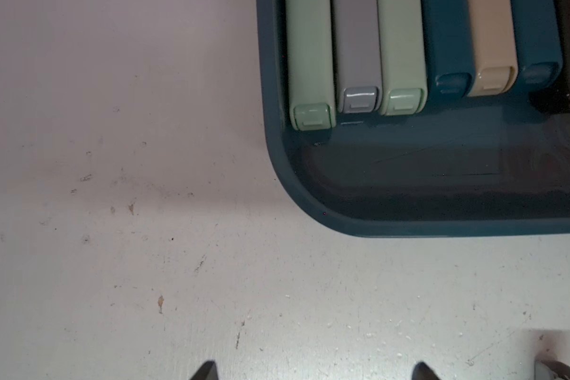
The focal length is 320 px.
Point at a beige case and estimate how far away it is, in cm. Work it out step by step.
Position in the image: (491, 34)
Opposite edges: (469, 8), (511, 6)
Span in pixels = √((511 − 469)² + (8 − 6)²) = 42 px
Actual span ≈ 2.7 cm
Depth = focal length × actual span ÷ span in pixels = 320 × 2.7 ÷ 42 = 20.6 cm
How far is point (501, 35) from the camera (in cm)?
20.0
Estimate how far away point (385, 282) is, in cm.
22.1
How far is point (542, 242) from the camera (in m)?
0.229
